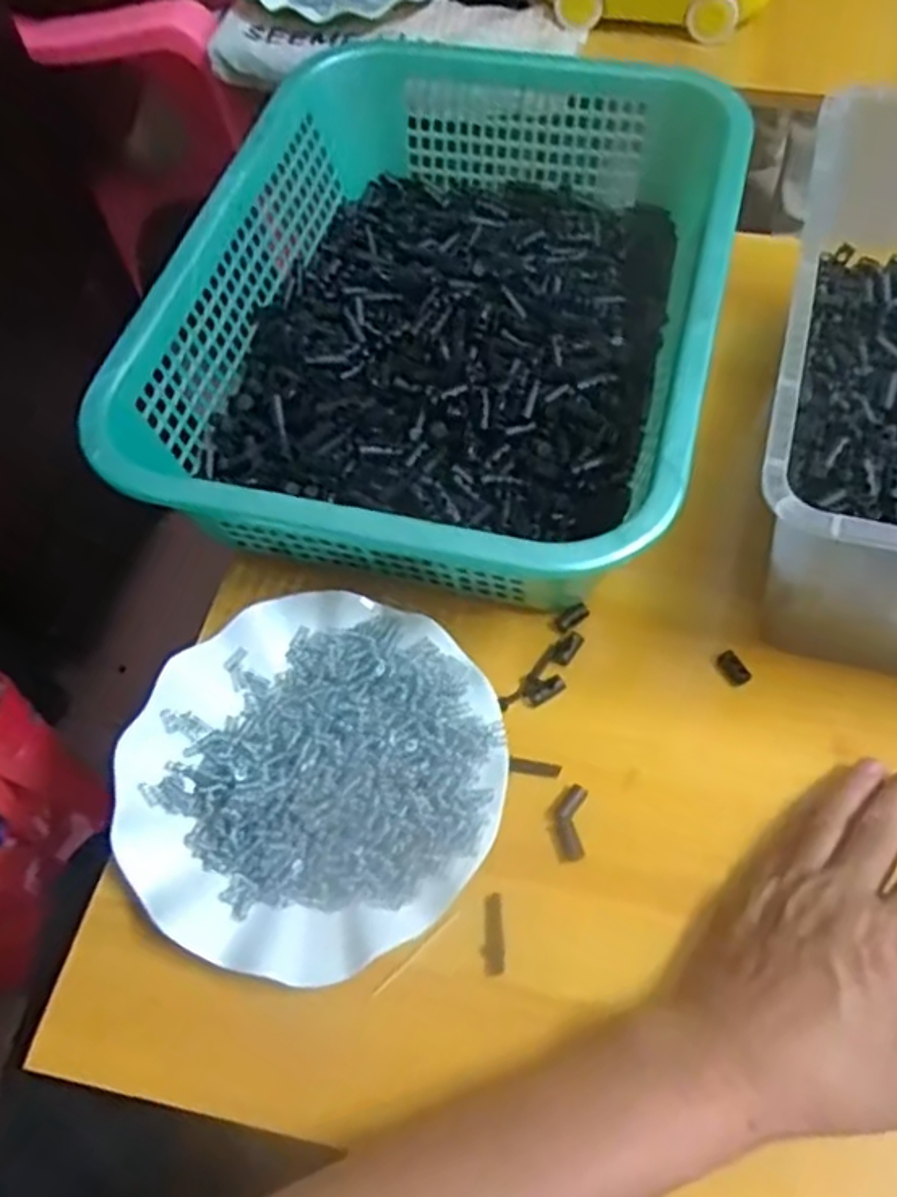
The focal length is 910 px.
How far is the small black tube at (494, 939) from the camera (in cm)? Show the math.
Edge pixels: (493, 893), (493, 976)
True size: about 3.8 cm
Size in pixels = 976 - 893 = 83 px
Depth = focal length * true size / size in pixels = 910 * 3.8 / 83 = 41.7 cm
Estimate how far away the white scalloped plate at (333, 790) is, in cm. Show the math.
Edge pixels: (111, 787), (508, 787)
True size: about 19.3 cm
Size in pixels = 508 - 111 = 397 px
Depth = focal length * true size / size in pixels = 910 * 19.3 / 397 = 44.2 cm
